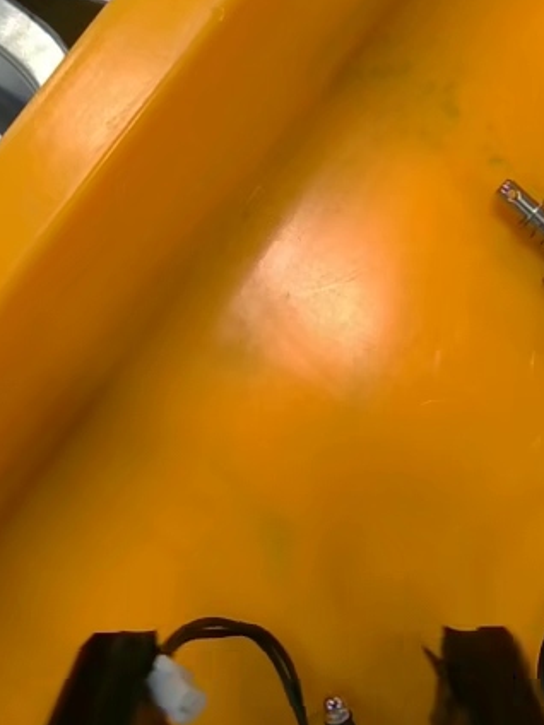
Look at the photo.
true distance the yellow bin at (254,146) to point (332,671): 121 millimetres
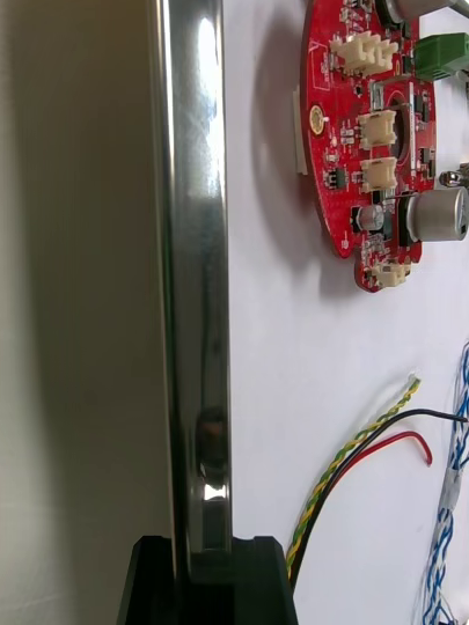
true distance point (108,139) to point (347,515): 184 millimetres
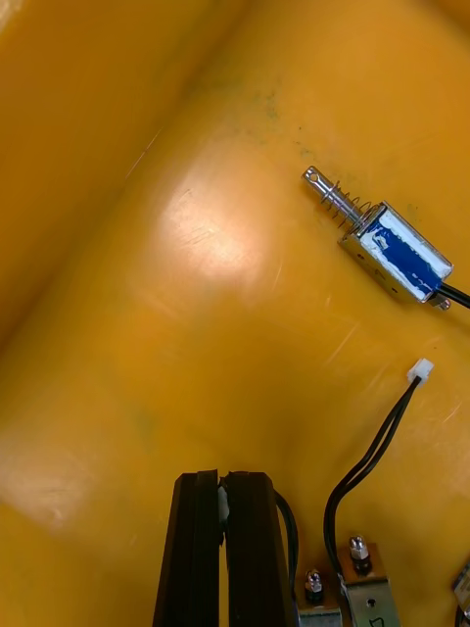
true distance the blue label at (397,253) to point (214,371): 68 millimetres
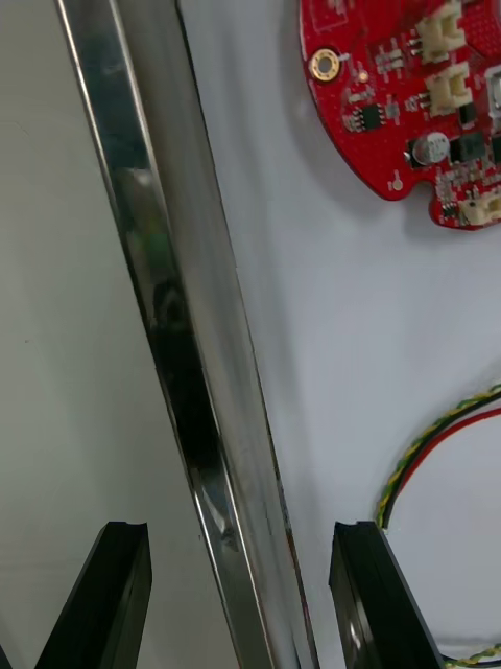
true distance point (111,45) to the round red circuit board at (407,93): 63 millimetres
